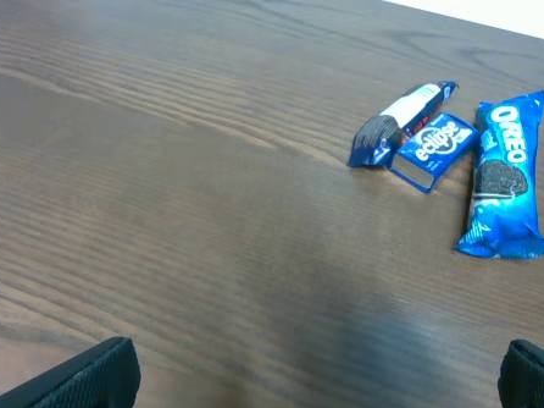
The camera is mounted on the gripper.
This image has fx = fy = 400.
How far is it from the fingertips to the blue Eclipse pack at pixel column 448, row 138? (in cm)
26.4
